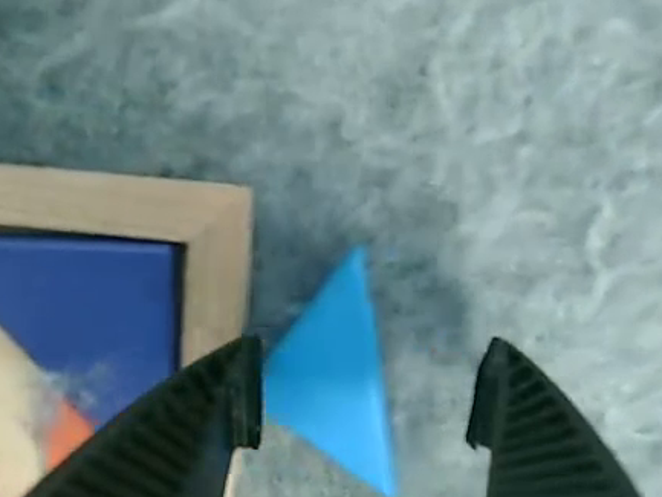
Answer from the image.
1. I'd like to know the distance between the square wooden tray @ (x=216, y=268) and the light blue triangle @ (x=329, y=376).
Approximately 2.8 cm.
2. What's the distance from my viewpoint to the counter @ (x=534, y=90)?
Approximately 12.1 cm.
3. What's the camera depth reading for the square wooden tray @ (x=216, y=268)?
Approximately 12.4 cm.
4. 20 cm: is pixel (x=548, y=43) farther than that from the camera? Yes or no?
No.
5. Using depth, how far is pixel (x=230, y=335) from the counter @ (x=534, y=90)?
Approximately 7.0 cm.
